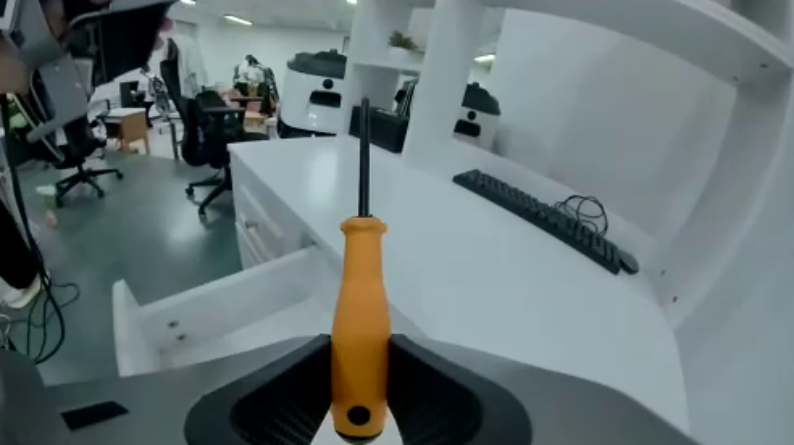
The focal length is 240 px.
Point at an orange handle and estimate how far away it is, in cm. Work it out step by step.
Pixel: (360, 334)
Endpoints: (332, 328), (389, 331)
Span in pixels = √((389 - 332)² + (331 - 328)²) = 57 px
Physical span ≈ 2.4 cm
Distance from the camera = focal length × physical span / span in pixels = 240 × 2.4 / 57 = 10.1 cm
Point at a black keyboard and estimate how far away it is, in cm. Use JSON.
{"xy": [565, 228], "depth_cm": 45.7}
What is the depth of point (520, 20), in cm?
119.7
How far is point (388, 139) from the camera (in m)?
0.712
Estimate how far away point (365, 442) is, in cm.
9.0
